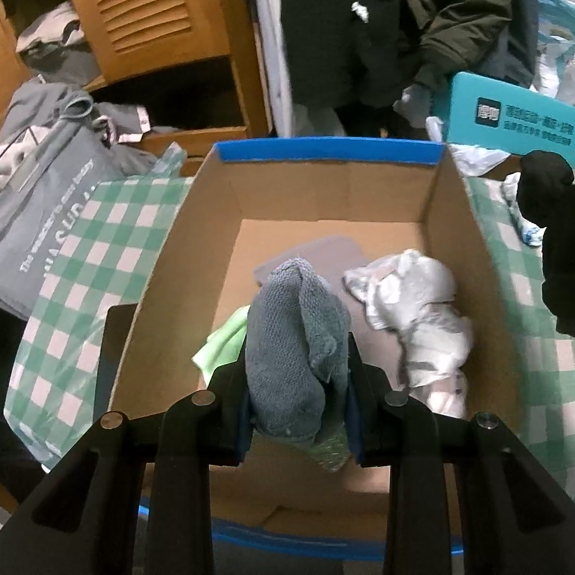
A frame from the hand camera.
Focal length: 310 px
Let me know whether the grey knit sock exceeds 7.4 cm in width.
no
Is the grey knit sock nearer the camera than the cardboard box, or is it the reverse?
the grey knit sock
